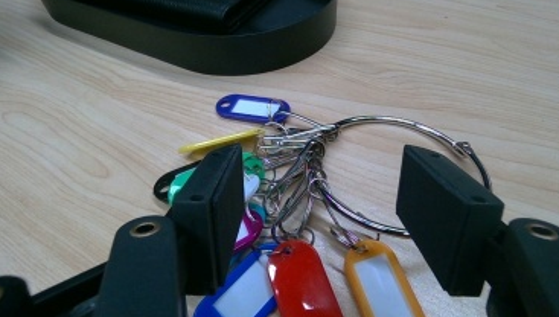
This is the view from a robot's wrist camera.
[INFO] range to the tags at (x=303, y=288): 4.9 in
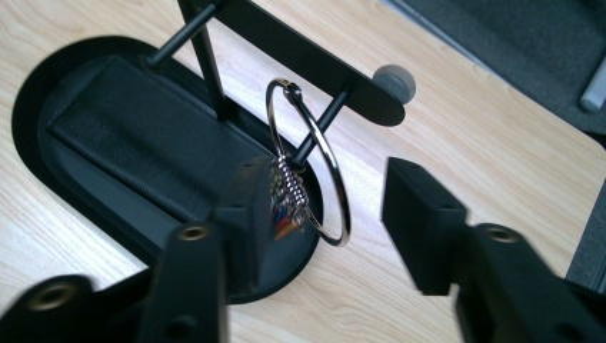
[INFO] range to the point at (x=56, y=215): 10.8 in
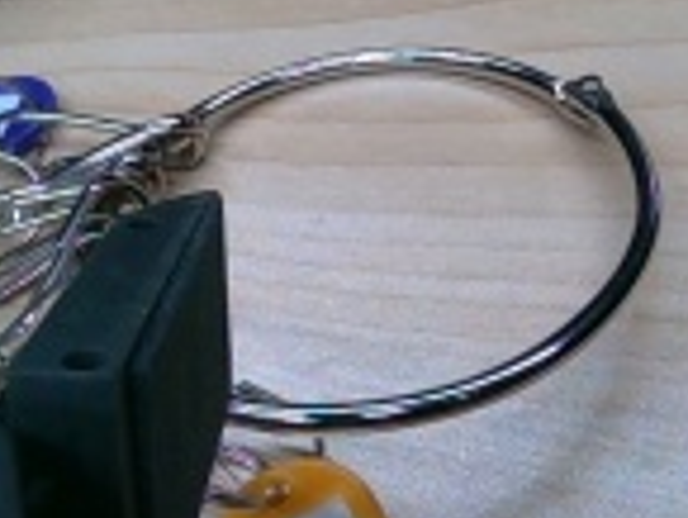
[INFO] range to the point at (x=633, y=477): 5.1 in
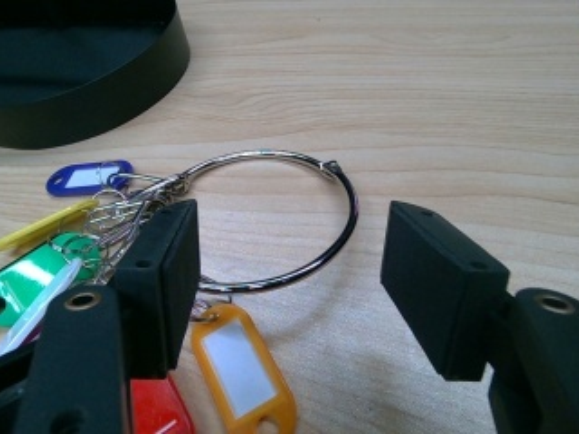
[INFO] range to the point at (x=138, y=311): 2.8 in
